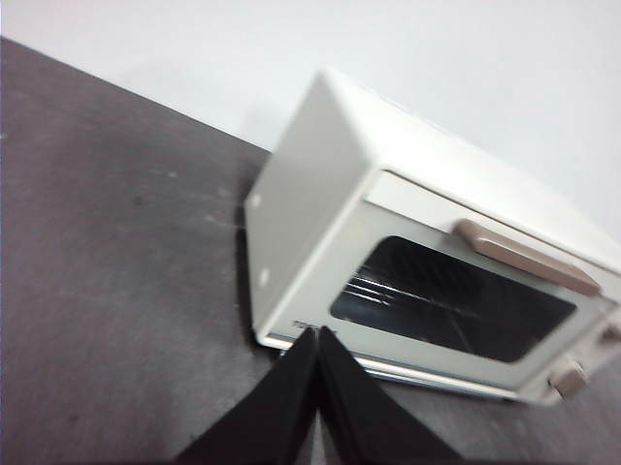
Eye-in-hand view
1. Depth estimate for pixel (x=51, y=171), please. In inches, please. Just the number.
17.0
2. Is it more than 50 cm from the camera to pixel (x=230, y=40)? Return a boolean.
true
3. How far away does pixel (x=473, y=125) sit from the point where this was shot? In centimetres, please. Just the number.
77.5
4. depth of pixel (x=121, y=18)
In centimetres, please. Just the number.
61.1
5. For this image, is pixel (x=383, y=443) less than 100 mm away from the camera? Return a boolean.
true
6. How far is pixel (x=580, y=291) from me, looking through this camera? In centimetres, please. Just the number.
33.2
